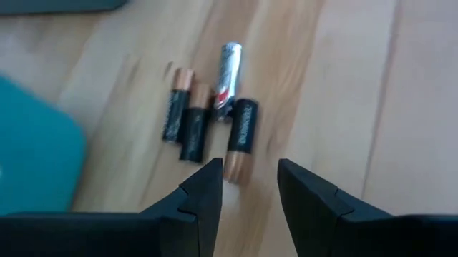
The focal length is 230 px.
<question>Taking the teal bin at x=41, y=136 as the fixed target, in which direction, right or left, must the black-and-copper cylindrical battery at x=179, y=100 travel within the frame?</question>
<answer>Left</answer>
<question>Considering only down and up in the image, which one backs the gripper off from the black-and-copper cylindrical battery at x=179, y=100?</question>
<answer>Down</answer>
